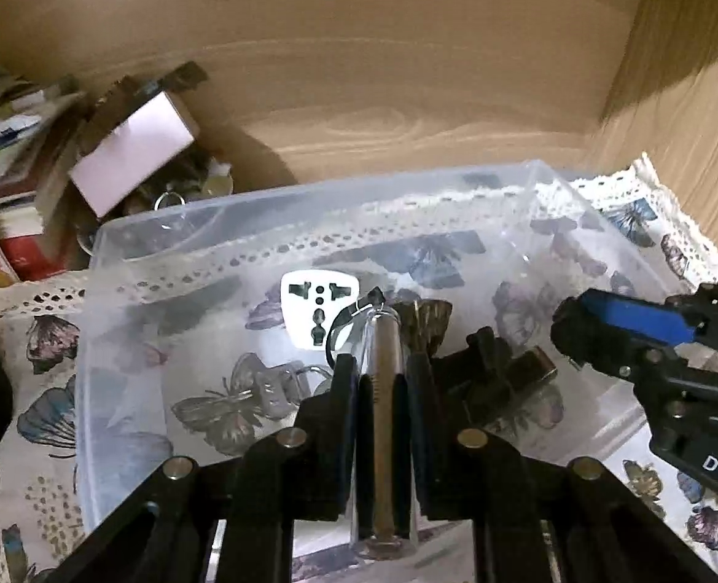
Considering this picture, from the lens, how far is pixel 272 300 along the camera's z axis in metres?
0.216

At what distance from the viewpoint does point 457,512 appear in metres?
0.066

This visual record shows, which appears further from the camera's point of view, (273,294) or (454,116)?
(454,116)

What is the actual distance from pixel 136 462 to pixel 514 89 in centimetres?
40.0

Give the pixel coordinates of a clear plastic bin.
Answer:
(101, 303)

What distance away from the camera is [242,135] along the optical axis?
255 mm

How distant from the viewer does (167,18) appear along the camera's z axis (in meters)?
0.170

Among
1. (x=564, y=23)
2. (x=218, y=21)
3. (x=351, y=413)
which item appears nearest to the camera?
(x=351, y=413)

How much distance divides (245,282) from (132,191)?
0.088m

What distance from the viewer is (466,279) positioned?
0.242m

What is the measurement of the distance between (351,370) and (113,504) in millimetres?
86

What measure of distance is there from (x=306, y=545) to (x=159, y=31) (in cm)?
29.3

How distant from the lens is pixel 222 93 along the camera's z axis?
0.224 meters

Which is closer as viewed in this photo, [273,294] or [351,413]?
[351,413]

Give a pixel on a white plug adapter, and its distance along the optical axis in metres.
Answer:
[317,313], 0.170 metres

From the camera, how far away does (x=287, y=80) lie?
0.772ft

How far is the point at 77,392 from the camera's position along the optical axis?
0.301ft

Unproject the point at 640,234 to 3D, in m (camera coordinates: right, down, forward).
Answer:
(0.285, -0.054, 0.301)

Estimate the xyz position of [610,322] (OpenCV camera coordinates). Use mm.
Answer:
(107, 15, 135)
